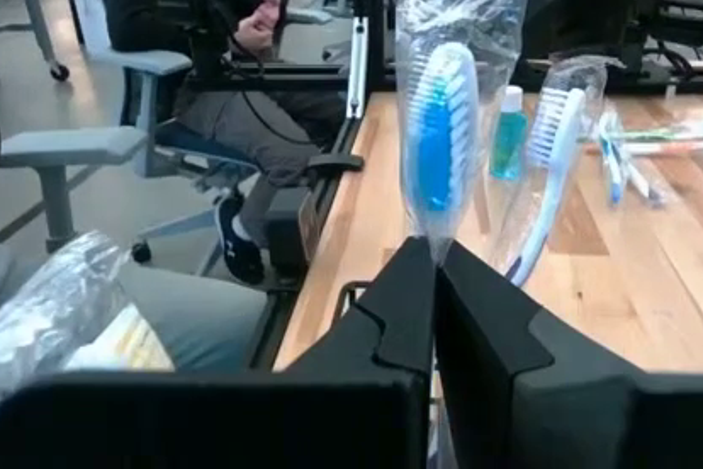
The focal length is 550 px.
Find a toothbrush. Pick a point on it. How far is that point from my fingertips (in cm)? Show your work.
Where the fingertips would meet: pixel (432, 261), depth ≈ 10.9 cm
Toothbrush: pixel (557, 121), depth ≈ 19.7 cm
Forward = object depth - fingertip depth = 19.7 - 10.9 = 8.8 cm
Right of the fingertips ≈ 5.3 cm
Down from the fingertips ≈ -3.5 cm
Total distance = √(forward² + right² + down²) = √(8.8² + 5.3² + (-3.5)²) = 10.9 cm
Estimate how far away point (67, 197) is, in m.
0.89
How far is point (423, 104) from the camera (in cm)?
10.4
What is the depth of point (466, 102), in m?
0.10
